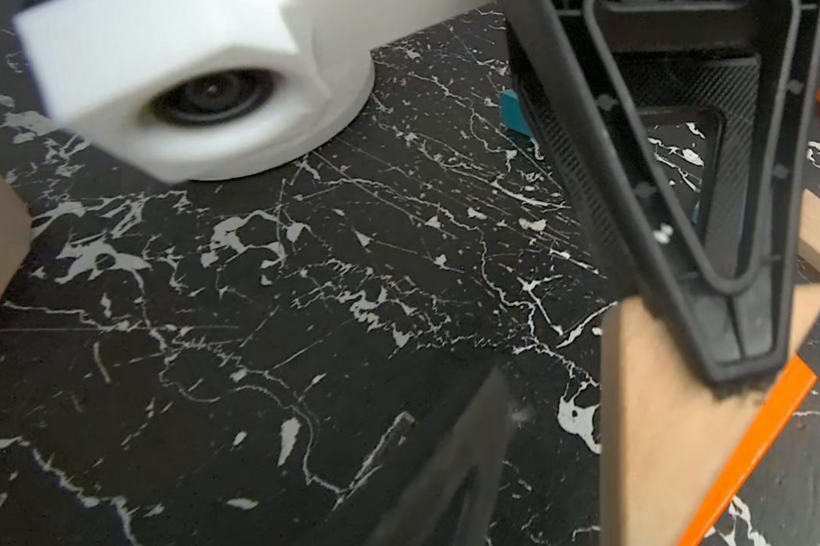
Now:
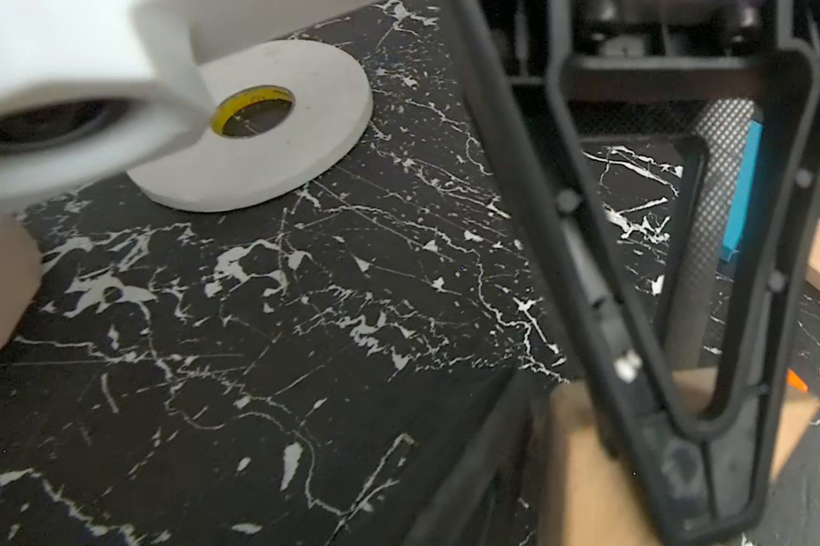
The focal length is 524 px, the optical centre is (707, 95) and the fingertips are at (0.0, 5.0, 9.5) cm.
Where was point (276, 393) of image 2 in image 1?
[273, 367]
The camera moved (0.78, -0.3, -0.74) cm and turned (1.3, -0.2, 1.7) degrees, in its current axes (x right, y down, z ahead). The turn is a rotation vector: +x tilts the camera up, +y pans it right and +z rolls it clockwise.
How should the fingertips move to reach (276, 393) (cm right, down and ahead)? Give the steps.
In image 1: (273, 367)
Lens distortion: small
Without the rotation = (273, 367) rotated by (-1.3, 0.2, -1.7) degrees = (279, 394)
Parallax in x = 279 - 276 = 3 px, too small to triangulate
Estimated depth ≈ 22.8 cm
Right of the camera ≈ -18.8 cm
Down from the camera ≈ 12.2 cm
From the fingertips = (right, down, depth) - fingertips = (-18.8, 12.2, 22.8) - (0.0, 5.0, 9.5) = (-18.8, 7.2, 13.3) cm
Between the fingers? no
